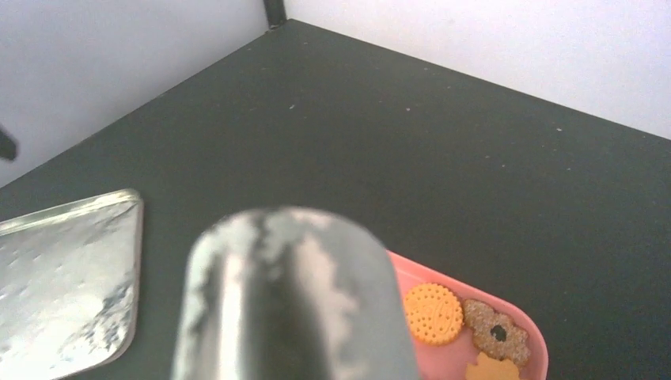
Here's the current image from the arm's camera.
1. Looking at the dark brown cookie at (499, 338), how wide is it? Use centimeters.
3.2 cm
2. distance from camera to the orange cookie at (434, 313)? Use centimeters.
25.8 cm
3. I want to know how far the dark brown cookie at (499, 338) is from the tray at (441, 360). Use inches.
1.8 in
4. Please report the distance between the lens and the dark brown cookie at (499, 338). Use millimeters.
245 mm
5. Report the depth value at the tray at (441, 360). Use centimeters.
24.6 cm
